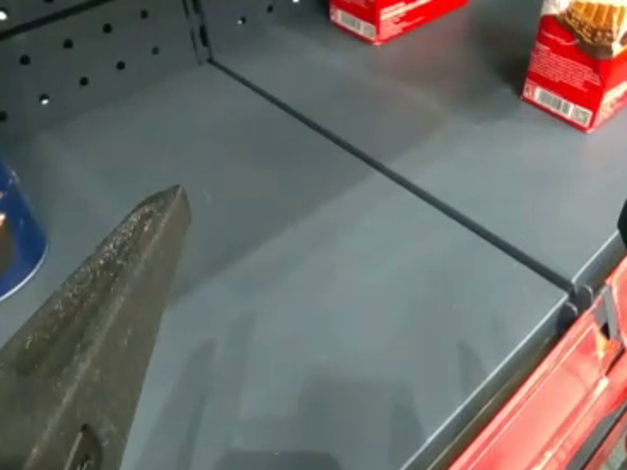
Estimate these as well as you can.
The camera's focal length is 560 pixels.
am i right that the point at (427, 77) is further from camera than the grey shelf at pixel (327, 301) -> Yes.
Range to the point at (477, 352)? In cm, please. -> About 21.7 centimetres.
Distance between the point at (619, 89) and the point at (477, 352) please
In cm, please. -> About 18.0 centimetres.
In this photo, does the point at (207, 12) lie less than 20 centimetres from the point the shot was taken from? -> No.
